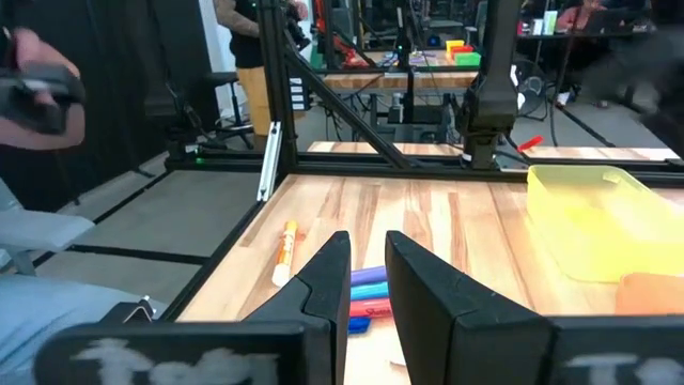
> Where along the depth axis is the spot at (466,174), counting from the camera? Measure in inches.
24.6
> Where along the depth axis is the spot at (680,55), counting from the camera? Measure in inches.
7.3
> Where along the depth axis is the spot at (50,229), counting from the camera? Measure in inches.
30.2
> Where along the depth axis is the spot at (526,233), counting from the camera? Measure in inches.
18.9
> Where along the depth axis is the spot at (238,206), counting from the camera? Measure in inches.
95.1
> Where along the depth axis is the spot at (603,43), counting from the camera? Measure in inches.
139.1
